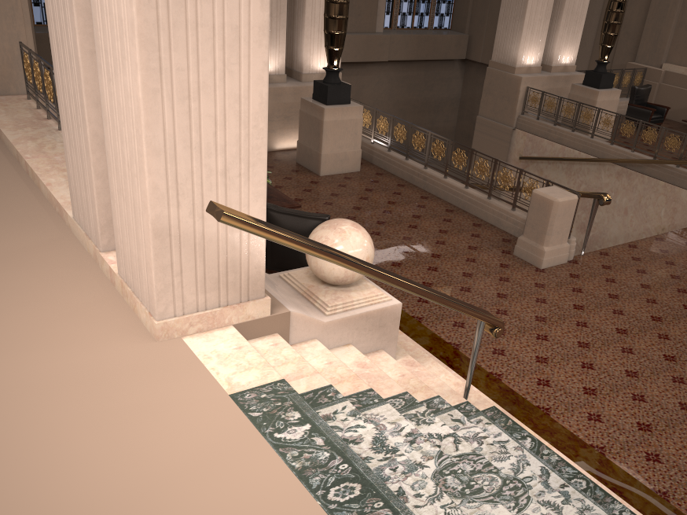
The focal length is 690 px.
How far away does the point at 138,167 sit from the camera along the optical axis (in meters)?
3.75

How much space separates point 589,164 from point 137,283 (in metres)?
10.3

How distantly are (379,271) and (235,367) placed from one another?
3.19 ft

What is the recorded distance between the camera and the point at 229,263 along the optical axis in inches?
163

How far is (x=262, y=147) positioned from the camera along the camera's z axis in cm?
398

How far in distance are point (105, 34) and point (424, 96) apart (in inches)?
744

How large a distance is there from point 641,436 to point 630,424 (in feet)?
0.51

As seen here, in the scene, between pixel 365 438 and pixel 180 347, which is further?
pixel 180 347

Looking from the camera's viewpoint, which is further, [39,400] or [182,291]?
[182,291]

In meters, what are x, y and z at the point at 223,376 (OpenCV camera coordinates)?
(-0.66, 0.65, 3.78)

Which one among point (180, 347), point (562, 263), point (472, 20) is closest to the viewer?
point (180, 347)

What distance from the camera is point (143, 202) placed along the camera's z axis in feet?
12.4

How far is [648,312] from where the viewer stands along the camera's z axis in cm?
703

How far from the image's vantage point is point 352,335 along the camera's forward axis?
4.91 m

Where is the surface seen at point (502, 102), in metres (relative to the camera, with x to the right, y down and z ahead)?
(3.18, -3.06, 14.13)

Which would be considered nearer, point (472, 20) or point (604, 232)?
point (604, 232)

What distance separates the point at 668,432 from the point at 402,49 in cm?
1656

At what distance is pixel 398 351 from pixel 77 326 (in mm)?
2400

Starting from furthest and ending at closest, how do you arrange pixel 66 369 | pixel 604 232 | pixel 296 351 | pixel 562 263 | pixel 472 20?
pixel 472 20 > pixel 604 232 > pixel 562 263 > pixel 296 351 > pixel 66 369

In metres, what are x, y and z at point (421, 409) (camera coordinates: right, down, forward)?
(0.49, 0.95, 4.27)

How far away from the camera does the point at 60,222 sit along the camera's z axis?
18.2ft

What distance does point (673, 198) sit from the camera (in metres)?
11.3

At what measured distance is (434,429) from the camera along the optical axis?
4085mm
